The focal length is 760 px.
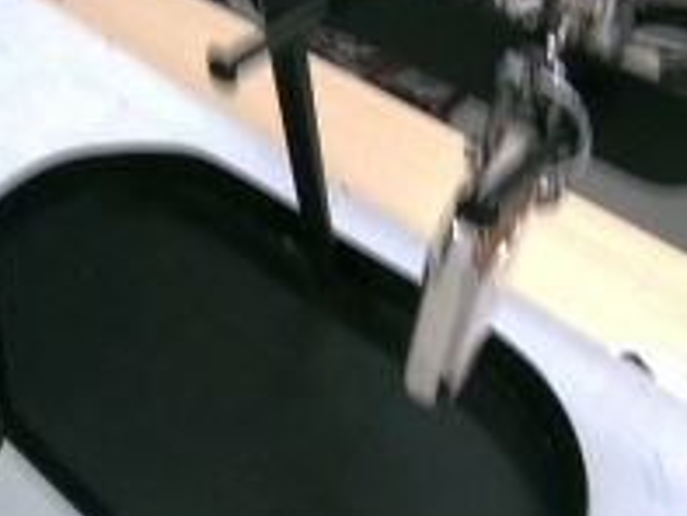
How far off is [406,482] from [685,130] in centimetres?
18.8

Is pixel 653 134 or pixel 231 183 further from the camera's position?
pixel 231 183

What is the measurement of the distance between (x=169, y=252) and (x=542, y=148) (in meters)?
0.248

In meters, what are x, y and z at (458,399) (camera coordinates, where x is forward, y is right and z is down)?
(0.313, 0.046, 0.058)

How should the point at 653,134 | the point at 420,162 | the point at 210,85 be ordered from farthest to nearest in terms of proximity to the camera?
1. the point at 210,85
2. the point at 420,162
3. the point at 653,134

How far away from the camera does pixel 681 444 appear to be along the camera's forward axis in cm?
30.3

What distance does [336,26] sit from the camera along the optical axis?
0.601 feet

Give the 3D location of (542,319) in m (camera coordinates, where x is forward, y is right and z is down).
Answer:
(0.338, 0.086, 0.027)

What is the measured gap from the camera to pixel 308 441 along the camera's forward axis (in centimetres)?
30.5

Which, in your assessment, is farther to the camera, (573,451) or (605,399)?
(605,399)

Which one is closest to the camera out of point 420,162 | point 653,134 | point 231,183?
point 653,134

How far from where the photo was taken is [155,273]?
35.5 cm

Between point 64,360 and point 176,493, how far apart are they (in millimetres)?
83

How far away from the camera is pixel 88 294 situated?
0.349m

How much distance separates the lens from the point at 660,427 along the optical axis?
30.8 centimetres

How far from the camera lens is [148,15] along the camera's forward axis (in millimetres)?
519

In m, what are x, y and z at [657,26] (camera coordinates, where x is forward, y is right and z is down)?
(1.444, 0.575, -0.428)

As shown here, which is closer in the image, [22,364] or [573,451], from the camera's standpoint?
[573,451]

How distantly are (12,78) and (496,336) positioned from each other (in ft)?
1.103

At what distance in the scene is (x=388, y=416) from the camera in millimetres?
310

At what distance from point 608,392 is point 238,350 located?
154mm

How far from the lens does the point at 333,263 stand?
0.332 metres
